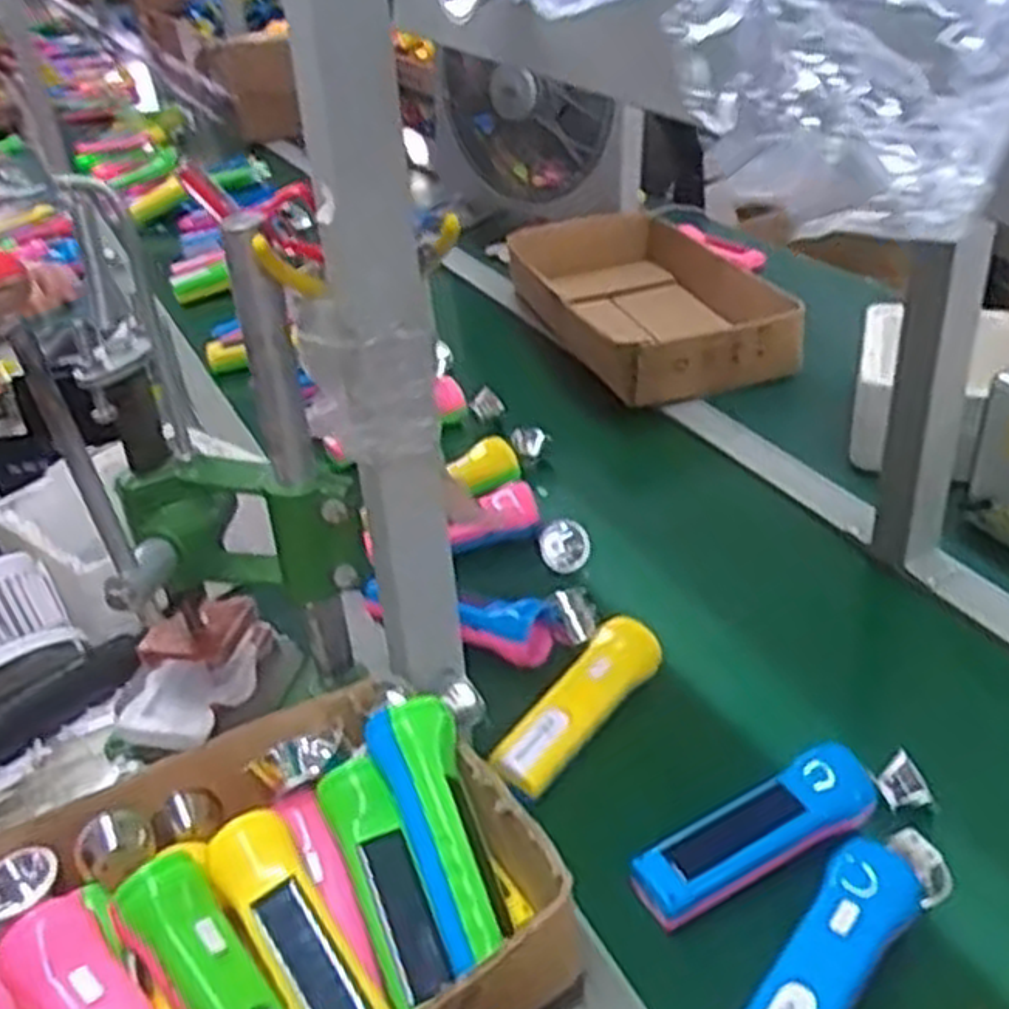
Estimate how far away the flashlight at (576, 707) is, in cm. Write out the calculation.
Endpoints: (649, 628), (506, 782)
Actual span ≈ 14.7 cm
Span in pixels = √((649 − 506)² + (782 − 628)²) = 210 px
Focal length ≈ 1060 px
Depth = focal length × actual span / span in pixels = 1060 × 14.7 / 210 = 74.2 cm
